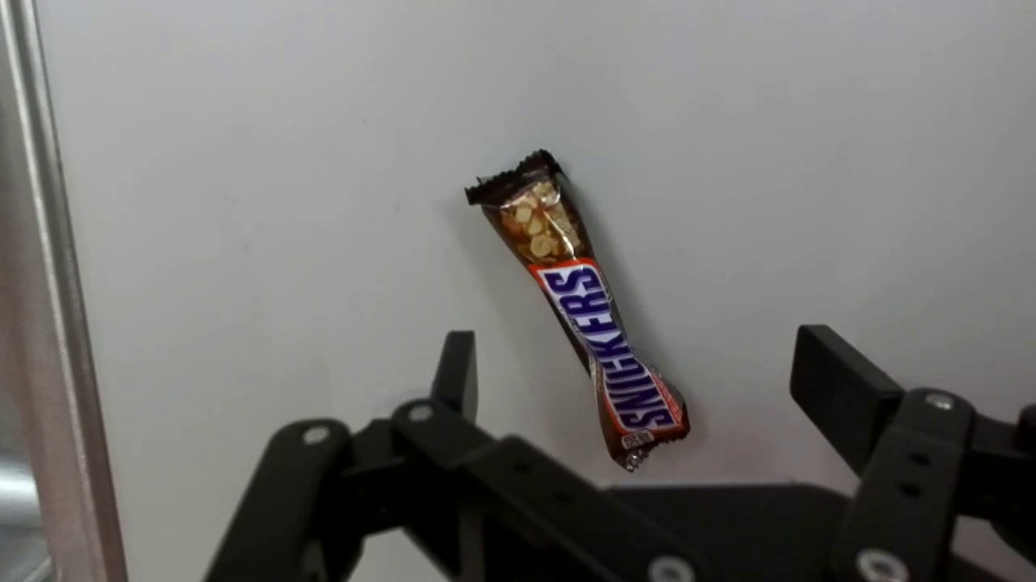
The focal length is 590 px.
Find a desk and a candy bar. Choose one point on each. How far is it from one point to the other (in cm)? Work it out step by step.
Desk: pixel (274, 242), depth ≈ 23.7 cm
Candy bar: pixel (588, 314), depth ≈ 21.0 cm
Offset in the image plane ≈ 12.5 cm
Depth offset = 23.7 - 21.0 = 2.7 cm
Distance = √(offset in the image plane² + depth offset²) = √(12.5² + 2.7²) = 12.8 cm
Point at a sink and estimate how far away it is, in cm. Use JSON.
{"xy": [57, 363], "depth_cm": 25.7}
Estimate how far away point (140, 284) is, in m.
0.244
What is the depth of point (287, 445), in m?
0.106
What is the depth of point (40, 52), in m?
0.215
